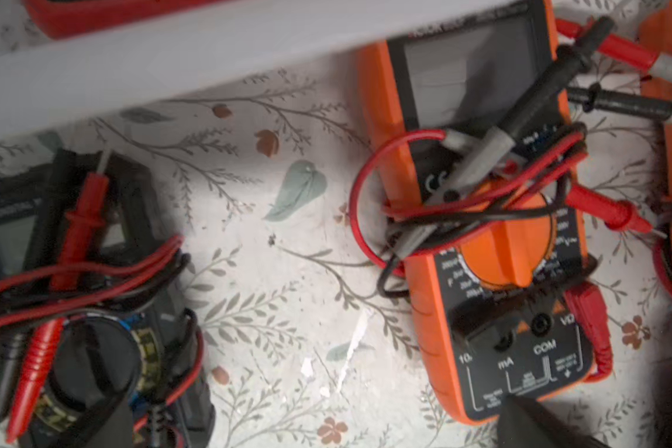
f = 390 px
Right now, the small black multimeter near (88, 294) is 8.6 cm from the gripper tips.
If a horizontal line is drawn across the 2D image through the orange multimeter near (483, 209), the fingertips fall below it.
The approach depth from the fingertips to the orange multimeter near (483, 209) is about 6.7 cm.
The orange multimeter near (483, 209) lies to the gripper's right.
